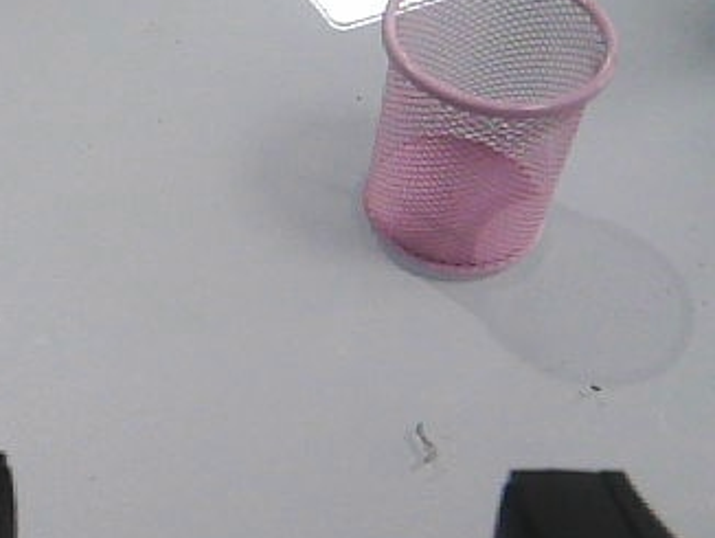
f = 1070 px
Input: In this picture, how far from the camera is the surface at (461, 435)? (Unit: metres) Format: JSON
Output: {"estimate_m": 0.420}
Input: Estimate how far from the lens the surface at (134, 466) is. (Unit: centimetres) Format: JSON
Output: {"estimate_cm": 39.5}
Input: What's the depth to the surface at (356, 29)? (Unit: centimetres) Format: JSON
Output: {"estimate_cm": 56.8}
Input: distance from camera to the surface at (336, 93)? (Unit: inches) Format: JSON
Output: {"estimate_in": 21.0}
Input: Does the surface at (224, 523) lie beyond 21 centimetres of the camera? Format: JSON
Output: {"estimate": true}
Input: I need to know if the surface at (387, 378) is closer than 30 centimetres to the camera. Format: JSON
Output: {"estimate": false}
